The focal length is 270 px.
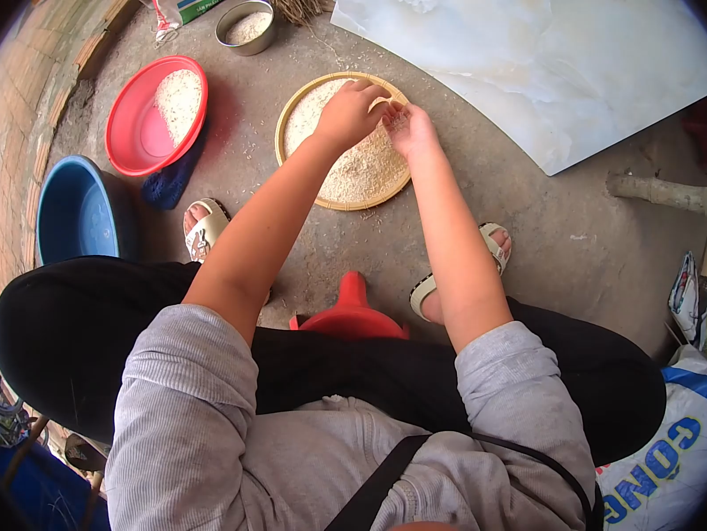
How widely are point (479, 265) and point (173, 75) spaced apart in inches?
26.73

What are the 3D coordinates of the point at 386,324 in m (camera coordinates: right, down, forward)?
(0.054, 0.098, 0.442)

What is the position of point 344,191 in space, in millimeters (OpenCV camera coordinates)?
(-17, -140, 500)

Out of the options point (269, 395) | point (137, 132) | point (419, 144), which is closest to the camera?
point (269, 395)

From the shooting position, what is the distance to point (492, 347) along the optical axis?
0.734ft

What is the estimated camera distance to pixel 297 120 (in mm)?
458

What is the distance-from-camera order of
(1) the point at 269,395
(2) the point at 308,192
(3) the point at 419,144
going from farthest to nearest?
1. (3) the point at 419,144
2. (2) the point at 308,192
3. (1) the point at 269,395

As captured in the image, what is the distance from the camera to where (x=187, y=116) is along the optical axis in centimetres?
41.3

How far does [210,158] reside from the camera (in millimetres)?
477

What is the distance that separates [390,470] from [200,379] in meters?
0.154

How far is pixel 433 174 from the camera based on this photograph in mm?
337

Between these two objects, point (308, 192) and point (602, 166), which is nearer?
point (308, 192)

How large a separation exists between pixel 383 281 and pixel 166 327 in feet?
1.468

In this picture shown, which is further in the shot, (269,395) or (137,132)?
(137,132)

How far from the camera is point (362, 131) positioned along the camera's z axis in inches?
13.46

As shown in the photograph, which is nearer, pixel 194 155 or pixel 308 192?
pixel 308 192

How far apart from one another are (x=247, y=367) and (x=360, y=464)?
0.391ft

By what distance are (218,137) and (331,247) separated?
1.091 feet

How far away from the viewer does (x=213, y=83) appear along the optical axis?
430 mm

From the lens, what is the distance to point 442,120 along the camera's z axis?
0.471 metres

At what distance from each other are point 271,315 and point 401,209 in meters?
0.358

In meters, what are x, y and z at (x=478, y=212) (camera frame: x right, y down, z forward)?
(0.262, -0.112, 0.523)

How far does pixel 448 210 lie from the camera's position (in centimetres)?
32.1
